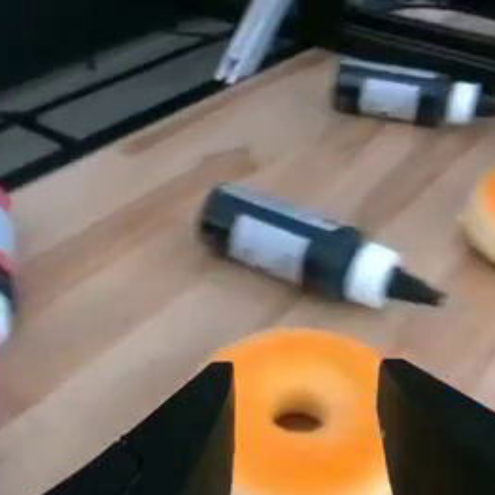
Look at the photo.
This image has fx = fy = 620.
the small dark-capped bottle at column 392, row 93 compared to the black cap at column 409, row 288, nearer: black cap
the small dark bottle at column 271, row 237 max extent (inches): 5
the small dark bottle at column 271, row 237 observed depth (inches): 11
